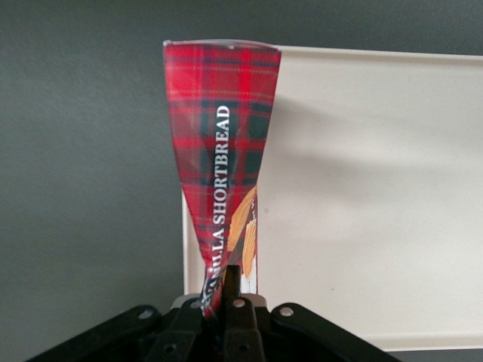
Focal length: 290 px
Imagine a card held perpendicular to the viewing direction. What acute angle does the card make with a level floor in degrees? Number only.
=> 11
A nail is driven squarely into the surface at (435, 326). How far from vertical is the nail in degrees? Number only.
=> 1
